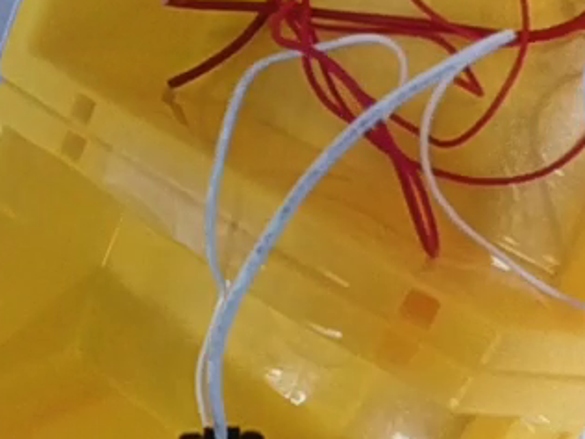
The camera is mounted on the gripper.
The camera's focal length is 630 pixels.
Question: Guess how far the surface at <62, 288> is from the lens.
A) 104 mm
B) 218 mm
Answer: B)

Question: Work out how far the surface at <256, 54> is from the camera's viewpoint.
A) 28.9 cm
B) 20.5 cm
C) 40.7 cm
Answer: B)

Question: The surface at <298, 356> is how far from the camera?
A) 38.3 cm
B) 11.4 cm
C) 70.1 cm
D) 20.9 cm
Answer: D)

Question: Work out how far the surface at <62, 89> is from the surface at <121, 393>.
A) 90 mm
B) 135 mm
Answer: B)

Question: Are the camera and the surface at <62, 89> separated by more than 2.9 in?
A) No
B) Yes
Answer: B)

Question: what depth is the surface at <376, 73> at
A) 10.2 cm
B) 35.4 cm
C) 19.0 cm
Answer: C)

